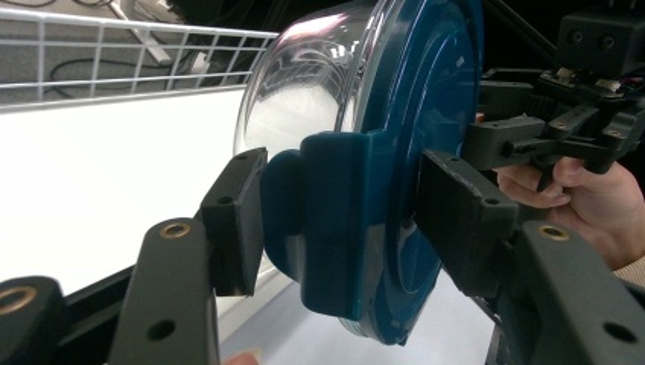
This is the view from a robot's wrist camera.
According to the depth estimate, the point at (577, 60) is 21 cm from the camera.
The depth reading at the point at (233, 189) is 9 cm.
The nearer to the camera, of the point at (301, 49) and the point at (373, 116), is the point at (373, 116).
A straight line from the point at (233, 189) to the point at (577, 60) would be 24 cm long.
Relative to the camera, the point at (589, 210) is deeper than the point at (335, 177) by 15 cm.
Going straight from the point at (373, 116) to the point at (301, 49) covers 6 cm.
